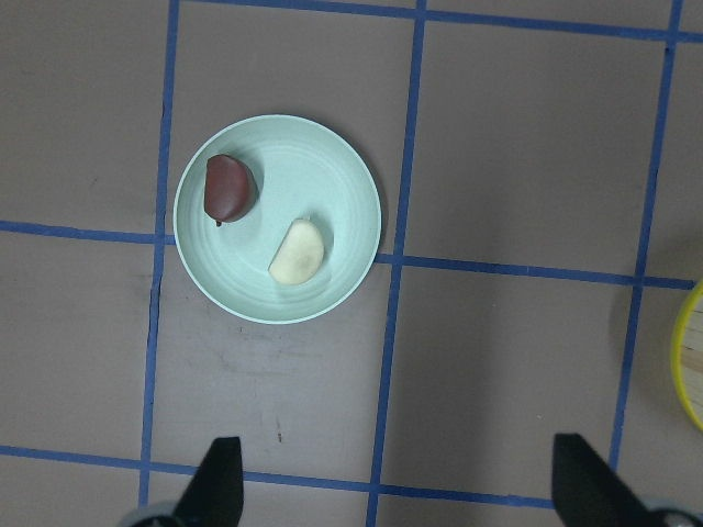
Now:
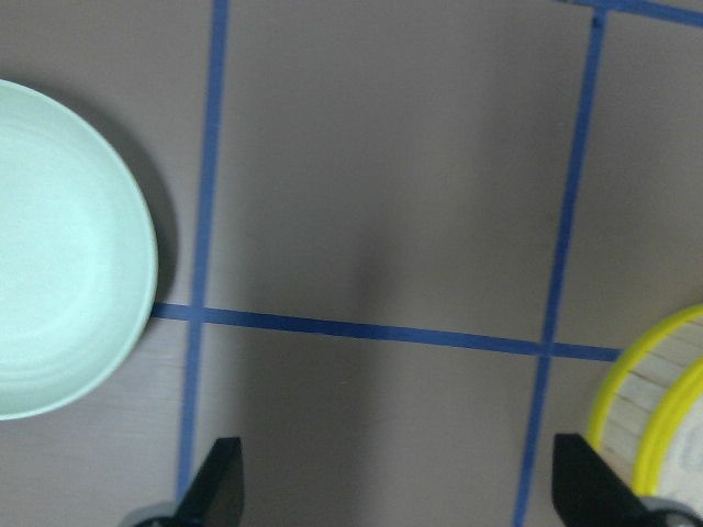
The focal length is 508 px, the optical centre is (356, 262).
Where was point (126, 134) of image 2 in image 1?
[355, 145]
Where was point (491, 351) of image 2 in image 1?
[598, 283]
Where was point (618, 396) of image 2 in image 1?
[695, 311]
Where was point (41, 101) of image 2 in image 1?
[313, 127]
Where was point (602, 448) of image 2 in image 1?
[683, 348]
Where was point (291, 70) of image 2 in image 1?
[458, 98]
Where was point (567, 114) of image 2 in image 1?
[648, 115]
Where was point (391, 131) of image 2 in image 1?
[525, 133]
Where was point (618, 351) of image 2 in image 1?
[695, 282]
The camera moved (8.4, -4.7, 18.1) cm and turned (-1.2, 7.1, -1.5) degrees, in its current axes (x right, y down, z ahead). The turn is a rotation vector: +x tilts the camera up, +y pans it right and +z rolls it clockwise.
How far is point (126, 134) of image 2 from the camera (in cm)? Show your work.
In image 1: (355, 145)
Lens distortion: small
Corrected for the turn = (355, 145) rotated by (1.2, -7.1, 1.5) degrees = (295, 132)
Disparity in x = 295 - 126 = 169 px
Pixels from centre = 295 - 356 = -61 px
Depth = (focal length * move right - pixels from centre * move ahead) / disparity = (508 * 8.4 - (-61) * 18.1) / 169 = (4267.2 - (-1104.1)) / 169 = 5371.3 / 169 = 31.8 cm
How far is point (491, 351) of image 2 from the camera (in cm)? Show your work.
In image 1: (598, 283)
Lens distortion: small
Corrected for the turn = (598, 283) rotated by (1.2, -7.1, 1.5) degrees = (524, 277)
Disparity in y = 277 - 351 = -74 px
Pixels from centre = 277 - 262 = 15 px
Depth = (focal length * move down - pixels from centre * move ahead) / disparity = (508 * (-4.7) - 15 * 18.1) / (-74) = (-2387.6 - 271.5) / (-74) = -2659.1 / (-74) = 35.9 cm
